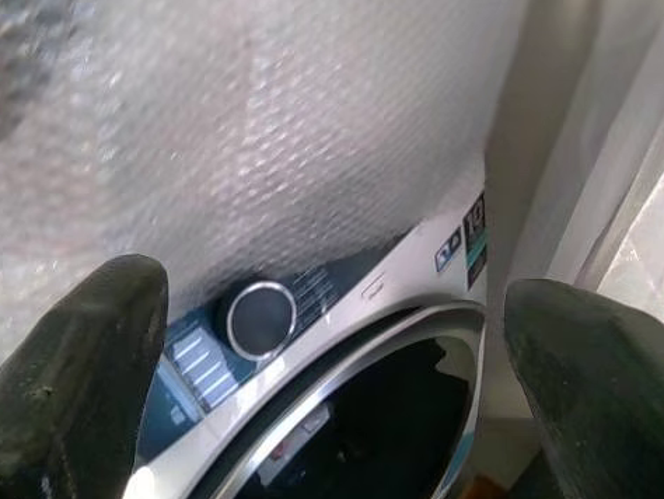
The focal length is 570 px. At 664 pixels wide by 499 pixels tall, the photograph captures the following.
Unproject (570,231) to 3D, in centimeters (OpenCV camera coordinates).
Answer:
(20.9, -1.5, 51.1)

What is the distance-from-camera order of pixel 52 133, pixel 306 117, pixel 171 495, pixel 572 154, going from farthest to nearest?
pixel 572 154, pixel 171 495, pixel 306 117, pixel 52 133

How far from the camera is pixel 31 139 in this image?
0.17 metres

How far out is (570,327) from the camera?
3.23 inches

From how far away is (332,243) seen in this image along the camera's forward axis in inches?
13.86

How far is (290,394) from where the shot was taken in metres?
0.41

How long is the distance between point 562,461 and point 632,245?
1.326ft

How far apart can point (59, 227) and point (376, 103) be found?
16.4 centimetres

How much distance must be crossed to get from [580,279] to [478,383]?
0.18 metres

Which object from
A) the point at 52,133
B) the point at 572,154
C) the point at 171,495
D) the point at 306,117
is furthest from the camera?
the point at 572,154

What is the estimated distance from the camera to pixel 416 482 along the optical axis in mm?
642

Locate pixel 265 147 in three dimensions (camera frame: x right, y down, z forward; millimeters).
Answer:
(-29, -45, 249)

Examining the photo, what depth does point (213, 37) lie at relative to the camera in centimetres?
20.6

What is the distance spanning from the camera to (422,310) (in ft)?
1.61

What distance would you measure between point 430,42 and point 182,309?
0.618ft

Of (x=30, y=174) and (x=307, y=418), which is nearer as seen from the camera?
(x=30, y=174)

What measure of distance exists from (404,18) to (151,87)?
13.7 cm

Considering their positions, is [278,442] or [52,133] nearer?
[52,133]

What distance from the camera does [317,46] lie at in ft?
0.80

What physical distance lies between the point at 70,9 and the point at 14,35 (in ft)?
0.06

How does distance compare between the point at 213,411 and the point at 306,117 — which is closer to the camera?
the point at 306,117

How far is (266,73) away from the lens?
22.9 centimetres

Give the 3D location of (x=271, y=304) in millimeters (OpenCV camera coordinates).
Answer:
(-36, 33, 337)
